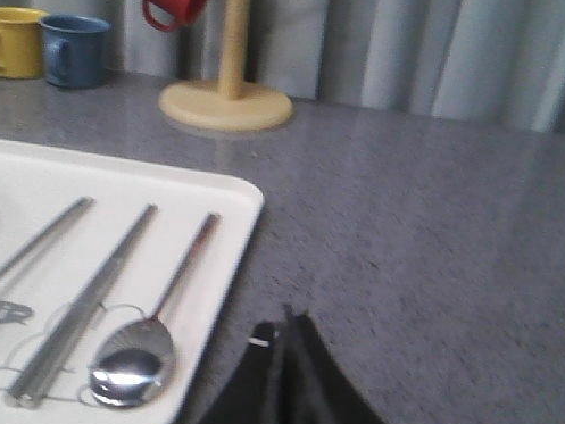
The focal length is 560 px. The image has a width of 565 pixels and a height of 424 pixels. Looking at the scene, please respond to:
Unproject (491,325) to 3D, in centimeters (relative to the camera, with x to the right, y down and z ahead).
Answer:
(12.4, 6.7, 33.5)

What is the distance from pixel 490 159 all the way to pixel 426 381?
34.4 centimetres

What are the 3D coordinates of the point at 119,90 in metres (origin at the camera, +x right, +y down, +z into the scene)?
(-0.186, -0.139, 0.639)

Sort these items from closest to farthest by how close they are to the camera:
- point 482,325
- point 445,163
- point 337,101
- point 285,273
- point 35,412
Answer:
point 35,412
point 482,325
point 285,273
point 445,163
point 337,101

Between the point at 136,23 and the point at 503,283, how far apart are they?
1.726 ft

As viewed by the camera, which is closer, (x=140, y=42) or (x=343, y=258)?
(x=343, y=258)

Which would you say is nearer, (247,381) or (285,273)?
(247,381)

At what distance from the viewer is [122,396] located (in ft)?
0.841

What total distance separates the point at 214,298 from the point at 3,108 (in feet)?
1.183

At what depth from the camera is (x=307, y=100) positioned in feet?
2.248

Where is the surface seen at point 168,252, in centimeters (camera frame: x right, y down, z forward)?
(-7.4, 2.7, 36.2)

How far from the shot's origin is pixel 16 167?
1.447 ft

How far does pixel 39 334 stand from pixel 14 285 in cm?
4.6

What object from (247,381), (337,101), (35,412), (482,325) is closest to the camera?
(247,381)

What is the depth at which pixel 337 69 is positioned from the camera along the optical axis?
0.697m

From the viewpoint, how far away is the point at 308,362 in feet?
0.305

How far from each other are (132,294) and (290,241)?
4.71 inches

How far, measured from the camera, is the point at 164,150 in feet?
1.664

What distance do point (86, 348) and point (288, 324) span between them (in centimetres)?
20.4

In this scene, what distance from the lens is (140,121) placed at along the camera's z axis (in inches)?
22.24

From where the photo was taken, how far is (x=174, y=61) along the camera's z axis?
28.25 inches

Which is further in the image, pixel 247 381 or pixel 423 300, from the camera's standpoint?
pixel 423 300

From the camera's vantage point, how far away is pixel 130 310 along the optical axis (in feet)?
1.022
